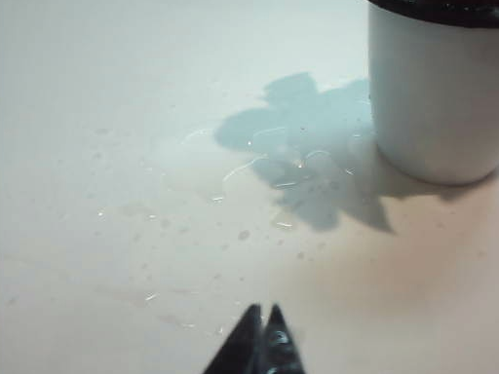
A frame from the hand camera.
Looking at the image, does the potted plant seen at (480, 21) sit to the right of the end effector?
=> yes
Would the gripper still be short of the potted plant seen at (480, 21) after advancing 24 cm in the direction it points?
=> no
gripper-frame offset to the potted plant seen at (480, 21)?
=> right: 8.9 cm / up: 2.9 cm / forward: 14.8 cm
